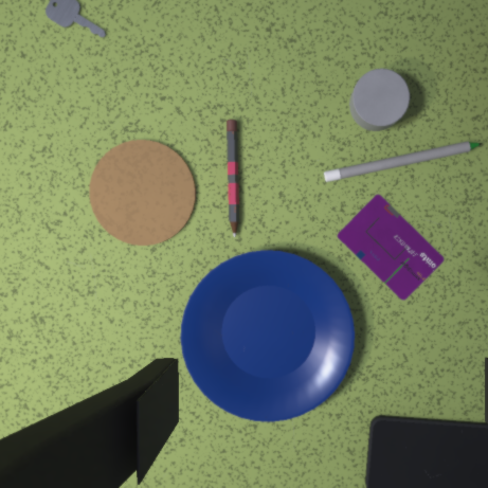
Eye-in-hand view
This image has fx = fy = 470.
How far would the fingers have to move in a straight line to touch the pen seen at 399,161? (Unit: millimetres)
287 mm.
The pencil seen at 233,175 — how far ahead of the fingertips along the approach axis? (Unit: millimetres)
255 mm.
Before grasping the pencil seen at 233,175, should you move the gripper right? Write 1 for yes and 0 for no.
0
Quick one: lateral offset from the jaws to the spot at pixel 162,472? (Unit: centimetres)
Left: 13.9 cm.
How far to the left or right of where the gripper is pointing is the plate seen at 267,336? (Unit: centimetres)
Left: 4.1 cm.
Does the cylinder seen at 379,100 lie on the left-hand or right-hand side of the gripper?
Right.
